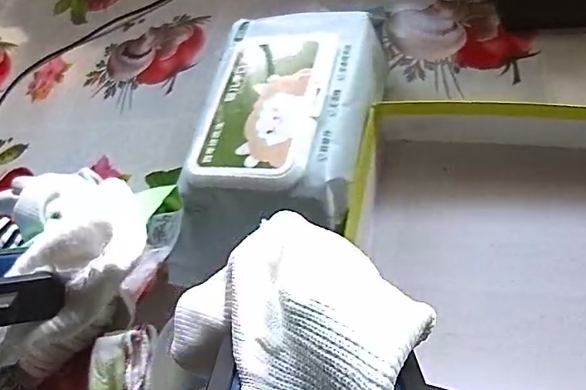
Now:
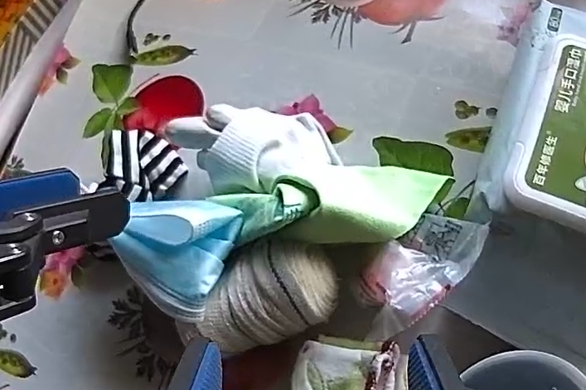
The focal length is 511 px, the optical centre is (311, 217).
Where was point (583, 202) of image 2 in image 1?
[242, 164]
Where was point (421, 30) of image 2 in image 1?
[180, 79]
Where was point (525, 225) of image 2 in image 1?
[208, 198]
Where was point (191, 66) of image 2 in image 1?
[26, 158]
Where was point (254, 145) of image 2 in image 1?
[40, 198]
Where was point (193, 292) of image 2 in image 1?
hidden
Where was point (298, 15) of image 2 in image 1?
[96, 95]
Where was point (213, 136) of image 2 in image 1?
[14, 199]
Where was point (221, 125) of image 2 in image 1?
[19, 190]
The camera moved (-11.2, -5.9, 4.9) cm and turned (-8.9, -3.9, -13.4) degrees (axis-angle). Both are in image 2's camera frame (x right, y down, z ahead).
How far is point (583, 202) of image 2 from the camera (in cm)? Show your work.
Match in image 1: (242, 164)
Lens distortion: too large to triangulate
Depth by eye: about 18.0 cm
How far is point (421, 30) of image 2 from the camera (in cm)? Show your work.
Match in image 1: (180, 79)
Lens distortion: too large to triangulate
Depth by eye: about 30.7 cm
